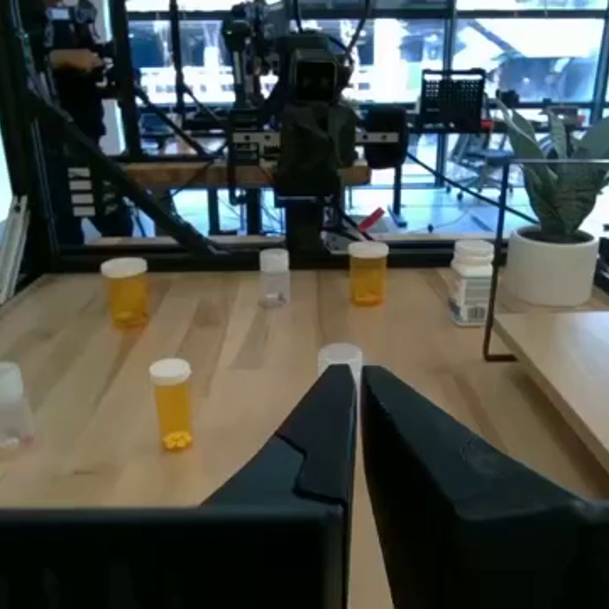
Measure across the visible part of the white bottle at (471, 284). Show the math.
Real span ≈ 8.7 cm
Edges: (469, 325), (474, 241)
Apparent span = sqrt((474 - 469)^2 + (325 - 241)^2) = 84 px
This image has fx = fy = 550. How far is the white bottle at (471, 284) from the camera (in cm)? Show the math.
Depth = focal length * real span / apparent span = 550 * 8.7 / 84 = 57.0 cm
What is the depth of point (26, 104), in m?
0.68
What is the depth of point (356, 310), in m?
0.61
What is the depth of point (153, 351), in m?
0.53
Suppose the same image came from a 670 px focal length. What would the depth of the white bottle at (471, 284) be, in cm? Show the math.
Depth = focal length * real span / apparent span = 670 * 8.7 / 84 = 69.4 cm
